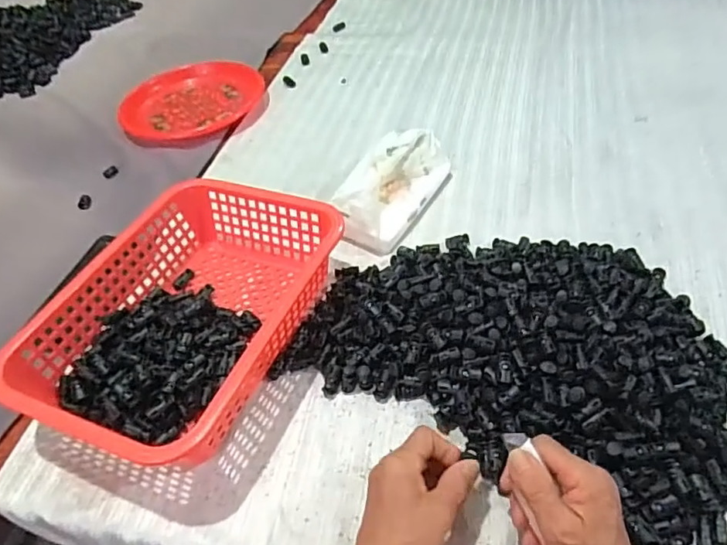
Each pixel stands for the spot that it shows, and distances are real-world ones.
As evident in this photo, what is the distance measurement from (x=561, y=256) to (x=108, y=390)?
45.2 cm

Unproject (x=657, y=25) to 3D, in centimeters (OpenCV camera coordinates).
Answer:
(49.6, -41.7, 91.3)

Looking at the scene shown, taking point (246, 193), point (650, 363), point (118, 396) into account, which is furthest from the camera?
point (246, 193)

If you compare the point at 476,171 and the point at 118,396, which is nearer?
the point at 118,396

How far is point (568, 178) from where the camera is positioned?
660mm

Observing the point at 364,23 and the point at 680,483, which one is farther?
the point at 364,23

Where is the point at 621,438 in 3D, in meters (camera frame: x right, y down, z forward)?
(0.199, 0.129, 0.412)

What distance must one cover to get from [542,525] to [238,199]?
0.433 metres

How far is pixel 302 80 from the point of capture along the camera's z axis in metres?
0.889

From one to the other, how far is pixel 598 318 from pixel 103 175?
656mm

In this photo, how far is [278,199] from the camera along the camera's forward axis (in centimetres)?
57.8

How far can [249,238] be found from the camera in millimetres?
623

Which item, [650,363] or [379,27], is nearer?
[650,363]

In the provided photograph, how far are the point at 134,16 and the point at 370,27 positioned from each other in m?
0.519

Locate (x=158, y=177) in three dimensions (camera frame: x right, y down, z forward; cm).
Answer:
(-27.8, -12.9, 75.7)

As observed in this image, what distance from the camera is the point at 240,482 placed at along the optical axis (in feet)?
1.486

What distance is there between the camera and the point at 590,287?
1.656ft

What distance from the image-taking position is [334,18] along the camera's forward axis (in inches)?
42.13

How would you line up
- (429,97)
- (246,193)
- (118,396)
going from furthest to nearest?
(429,97)
(246,193)
(118,396)

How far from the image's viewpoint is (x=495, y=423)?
17.41 inches

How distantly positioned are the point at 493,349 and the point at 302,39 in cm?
74.4

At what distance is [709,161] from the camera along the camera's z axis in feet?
2.159

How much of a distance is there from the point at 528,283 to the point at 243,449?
302 millimetres
